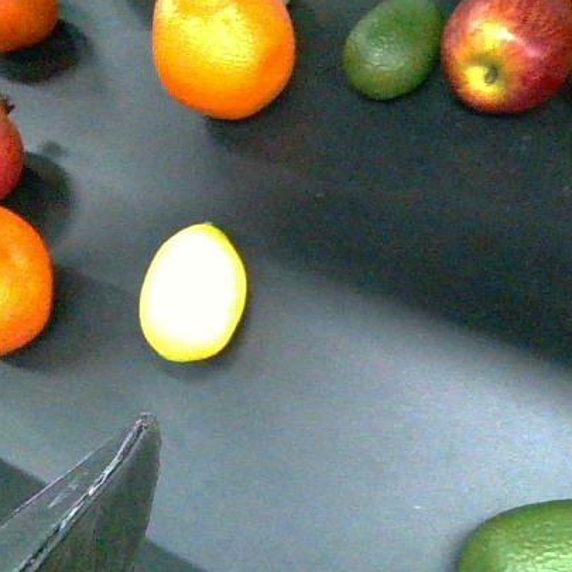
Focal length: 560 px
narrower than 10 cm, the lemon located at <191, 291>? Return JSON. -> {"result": true}
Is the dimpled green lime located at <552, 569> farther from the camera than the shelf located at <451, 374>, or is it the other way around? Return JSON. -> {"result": "shelf"}
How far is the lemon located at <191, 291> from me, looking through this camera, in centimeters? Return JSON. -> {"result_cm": 29.7}
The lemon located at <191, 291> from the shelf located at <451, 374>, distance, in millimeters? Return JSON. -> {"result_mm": 147}
